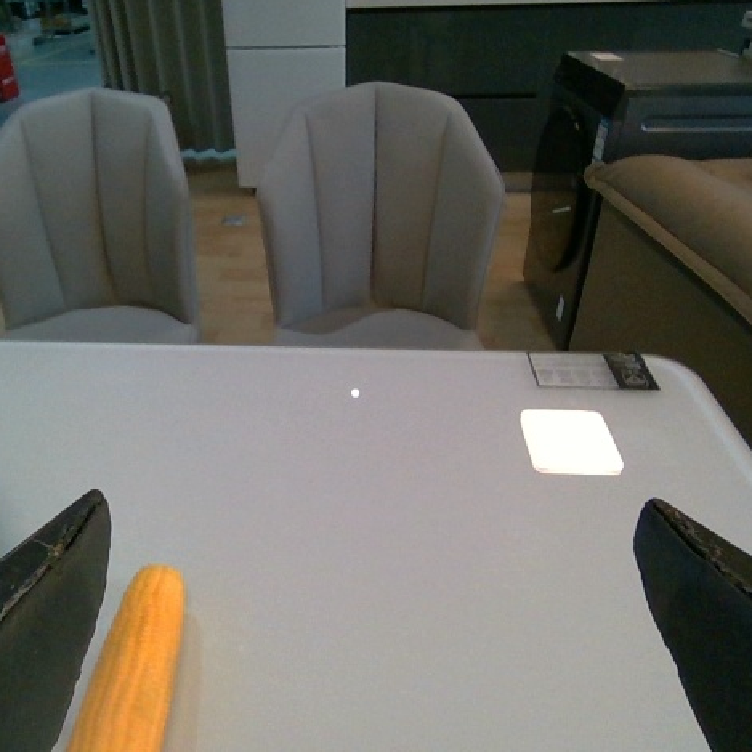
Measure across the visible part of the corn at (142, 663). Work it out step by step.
True span ≈ 4.9 cm
Edge pixels: (100, 655), (177, 670)
Span in pixels = √((177 - 100)² + (670 - 655)²) = 78 px
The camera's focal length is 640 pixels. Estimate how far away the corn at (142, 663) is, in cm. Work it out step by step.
Depth = focal length · true span / span in pixels = 640 · 4.9 / 78 = 40.2 cm
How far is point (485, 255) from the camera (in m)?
1.19
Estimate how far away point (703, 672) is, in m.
0.09
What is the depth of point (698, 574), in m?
0.09
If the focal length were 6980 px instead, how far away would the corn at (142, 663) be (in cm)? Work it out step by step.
Depth = focal length · true span / span in pixels = 6980 · 4.9 / 78 = 438.5 cm
